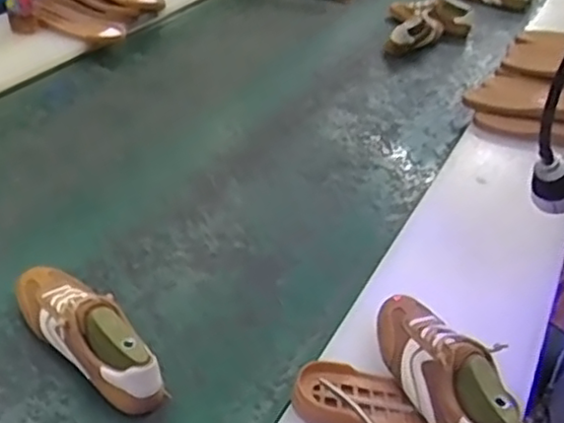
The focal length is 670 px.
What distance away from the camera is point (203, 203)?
1174 mm

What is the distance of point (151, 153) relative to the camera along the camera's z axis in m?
1.257

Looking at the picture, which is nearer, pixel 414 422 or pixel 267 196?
pixel 414 422

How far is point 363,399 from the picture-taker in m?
0.786

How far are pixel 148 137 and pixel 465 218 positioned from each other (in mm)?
617

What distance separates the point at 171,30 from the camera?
5.910 ft

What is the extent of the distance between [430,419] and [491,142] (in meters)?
0.796

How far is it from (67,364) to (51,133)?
1.857ft

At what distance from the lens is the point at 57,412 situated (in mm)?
786

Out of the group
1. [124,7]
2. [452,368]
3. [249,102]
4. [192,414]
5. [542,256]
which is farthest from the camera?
[124,7]

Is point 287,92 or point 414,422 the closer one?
point 414,422

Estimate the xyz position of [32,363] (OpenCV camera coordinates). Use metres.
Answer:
(-0.323, 0.196, 0.839)

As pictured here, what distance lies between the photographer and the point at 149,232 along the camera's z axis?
1.094m

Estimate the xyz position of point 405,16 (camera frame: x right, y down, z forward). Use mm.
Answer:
(392, -620, 2179)

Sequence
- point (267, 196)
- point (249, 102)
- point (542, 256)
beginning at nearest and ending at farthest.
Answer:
point (542, 256) → point (267, 196) → point (249, 102)

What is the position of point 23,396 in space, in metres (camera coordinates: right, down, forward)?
(-0.318, 0.228, 0.797)

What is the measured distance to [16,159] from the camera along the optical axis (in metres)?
1.171

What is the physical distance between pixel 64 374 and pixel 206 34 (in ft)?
3.949

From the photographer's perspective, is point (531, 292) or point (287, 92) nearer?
point (531, 292)

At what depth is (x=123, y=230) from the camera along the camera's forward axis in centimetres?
108.6

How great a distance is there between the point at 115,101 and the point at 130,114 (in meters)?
0.089

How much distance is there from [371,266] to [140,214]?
39.7 cm

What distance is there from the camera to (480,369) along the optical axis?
0.713 m
